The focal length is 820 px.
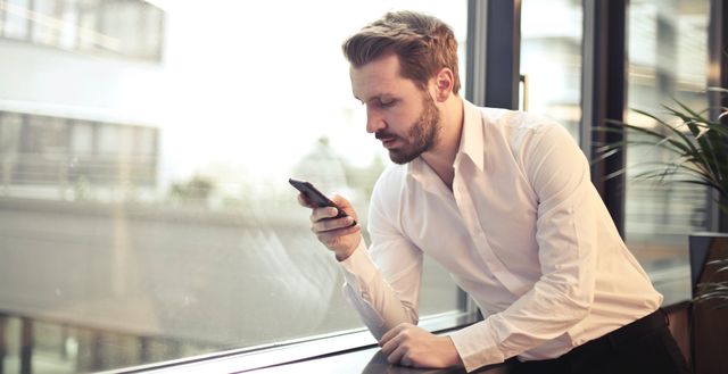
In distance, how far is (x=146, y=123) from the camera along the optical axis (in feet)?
6.15

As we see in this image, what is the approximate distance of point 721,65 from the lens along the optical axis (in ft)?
15.8

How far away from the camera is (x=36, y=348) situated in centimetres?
167

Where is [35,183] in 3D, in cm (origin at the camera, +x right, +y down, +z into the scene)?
(-66, -1, 165)

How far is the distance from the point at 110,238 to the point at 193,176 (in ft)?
0.91

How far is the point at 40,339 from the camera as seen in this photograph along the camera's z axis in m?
1.68

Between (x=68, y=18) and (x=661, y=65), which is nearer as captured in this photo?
(x=68, y=18)

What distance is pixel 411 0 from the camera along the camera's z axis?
284cm

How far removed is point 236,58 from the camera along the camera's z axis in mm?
2123

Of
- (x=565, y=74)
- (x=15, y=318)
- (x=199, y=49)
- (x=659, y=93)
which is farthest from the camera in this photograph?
(x=659, y=93)

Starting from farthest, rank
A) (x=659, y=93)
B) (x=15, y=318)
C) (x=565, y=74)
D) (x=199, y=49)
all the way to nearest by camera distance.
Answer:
(x=659, y=93), (x=565, y=74), (x=199, y=49), (x=15, y=318)

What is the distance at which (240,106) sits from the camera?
84.0 inches

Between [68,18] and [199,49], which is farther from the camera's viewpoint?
[199,49]

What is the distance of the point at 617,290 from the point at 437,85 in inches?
25.4

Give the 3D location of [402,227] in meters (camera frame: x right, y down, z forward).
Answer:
(0.09, 0.10, 2.01)

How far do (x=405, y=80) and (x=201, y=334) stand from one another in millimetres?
829

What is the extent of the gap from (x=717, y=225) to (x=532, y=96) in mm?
2327

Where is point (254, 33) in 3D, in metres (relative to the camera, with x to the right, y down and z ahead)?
(-0.29, -0.41, 2.18)

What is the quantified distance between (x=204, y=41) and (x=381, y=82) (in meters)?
0.54

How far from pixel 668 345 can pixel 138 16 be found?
1.47 metres

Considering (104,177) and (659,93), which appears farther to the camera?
(659,93)

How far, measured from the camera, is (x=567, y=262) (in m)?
1.71

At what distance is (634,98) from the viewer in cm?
416
